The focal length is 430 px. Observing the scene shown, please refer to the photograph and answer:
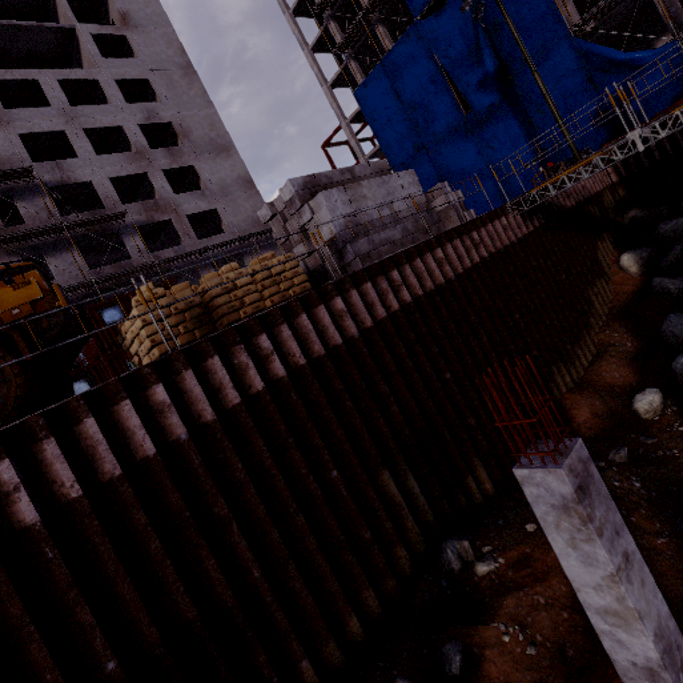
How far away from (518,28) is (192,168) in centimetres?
2670

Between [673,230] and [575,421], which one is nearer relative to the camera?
[575,421]

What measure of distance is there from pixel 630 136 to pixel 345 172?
7.81 metres

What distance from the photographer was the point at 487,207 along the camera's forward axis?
1270 inches

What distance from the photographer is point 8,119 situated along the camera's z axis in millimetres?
27731

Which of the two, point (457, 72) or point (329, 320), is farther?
point (457, 72)

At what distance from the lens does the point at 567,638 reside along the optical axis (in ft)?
20.8

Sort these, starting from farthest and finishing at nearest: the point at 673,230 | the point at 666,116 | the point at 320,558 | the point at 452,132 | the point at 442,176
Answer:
the point at 442,176
the point at 452,132
the point at 673,230
the point at 666,116
the point at 320,558

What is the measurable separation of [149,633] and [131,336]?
4973 mm

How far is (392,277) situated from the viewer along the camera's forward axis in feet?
33.8

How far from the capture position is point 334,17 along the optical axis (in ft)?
122

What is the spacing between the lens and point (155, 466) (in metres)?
6.44

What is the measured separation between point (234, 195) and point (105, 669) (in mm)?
35357

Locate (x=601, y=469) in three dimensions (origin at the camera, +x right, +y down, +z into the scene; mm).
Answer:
(5594, 2708, 9253)

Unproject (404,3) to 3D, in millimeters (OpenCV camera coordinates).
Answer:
(5181, -28010, 33254)

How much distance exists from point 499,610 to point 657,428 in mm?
6991

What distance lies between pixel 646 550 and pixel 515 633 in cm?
278

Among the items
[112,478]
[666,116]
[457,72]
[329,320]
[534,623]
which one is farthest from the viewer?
[457,72]

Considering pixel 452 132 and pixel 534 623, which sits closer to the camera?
pixel 534 623

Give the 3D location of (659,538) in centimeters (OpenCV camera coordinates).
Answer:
(555, 339, 755)

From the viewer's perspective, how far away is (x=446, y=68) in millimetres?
29629

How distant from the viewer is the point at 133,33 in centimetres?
3423

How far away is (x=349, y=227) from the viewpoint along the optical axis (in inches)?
402
